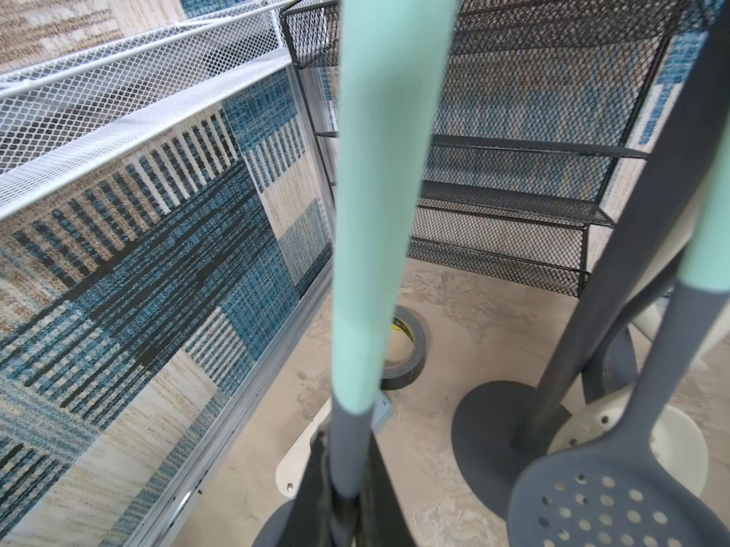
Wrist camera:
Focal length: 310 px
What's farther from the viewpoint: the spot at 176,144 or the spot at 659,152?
the spot at 176,144
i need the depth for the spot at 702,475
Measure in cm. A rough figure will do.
21 cm
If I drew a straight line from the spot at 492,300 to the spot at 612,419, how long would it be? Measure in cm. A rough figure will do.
28 cm
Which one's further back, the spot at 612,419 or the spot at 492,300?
the spot at 492,300
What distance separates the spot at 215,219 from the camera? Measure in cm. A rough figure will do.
40 cm
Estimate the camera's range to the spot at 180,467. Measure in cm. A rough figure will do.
43 cm
